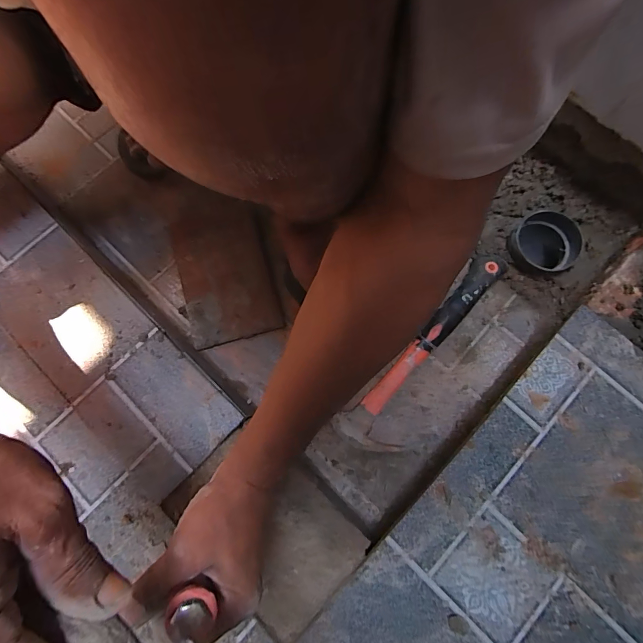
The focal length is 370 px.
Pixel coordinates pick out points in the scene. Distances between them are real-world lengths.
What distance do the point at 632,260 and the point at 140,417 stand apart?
2.141ft

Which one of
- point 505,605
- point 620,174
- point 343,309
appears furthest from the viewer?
point 620,174

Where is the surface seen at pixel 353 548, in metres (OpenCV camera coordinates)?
(0.035, 0.246, 0.404)

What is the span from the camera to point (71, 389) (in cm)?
43.3

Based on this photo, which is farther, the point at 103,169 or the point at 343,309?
the point at 103,169

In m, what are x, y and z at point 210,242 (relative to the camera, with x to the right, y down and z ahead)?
(-0.168, -0.119, 0.563)

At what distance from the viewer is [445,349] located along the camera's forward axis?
0.525 metres

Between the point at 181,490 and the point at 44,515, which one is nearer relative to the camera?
the point at 44,515

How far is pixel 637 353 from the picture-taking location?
438 mm

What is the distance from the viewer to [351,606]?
1.248 ft

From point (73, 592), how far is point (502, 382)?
19.61 inches

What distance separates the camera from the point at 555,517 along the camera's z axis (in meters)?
0.397

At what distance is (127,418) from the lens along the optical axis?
0.425m

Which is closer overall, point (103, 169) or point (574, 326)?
point (574, 326)

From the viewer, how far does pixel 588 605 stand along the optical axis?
38.1cm

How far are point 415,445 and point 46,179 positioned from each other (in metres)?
0.692

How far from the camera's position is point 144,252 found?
55.9 cm

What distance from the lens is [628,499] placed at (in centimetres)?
40.2

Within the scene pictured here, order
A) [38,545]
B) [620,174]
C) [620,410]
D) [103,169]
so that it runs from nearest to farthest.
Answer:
1. [38,545]
2. [620,410]
3. [620,174]
4. [103,169]

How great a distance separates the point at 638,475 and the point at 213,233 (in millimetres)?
618

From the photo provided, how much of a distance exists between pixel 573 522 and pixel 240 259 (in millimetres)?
522

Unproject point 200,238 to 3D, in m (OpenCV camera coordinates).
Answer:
(-0.183, -0.126, 0.564)

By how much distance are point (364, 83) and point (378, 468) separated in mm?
454
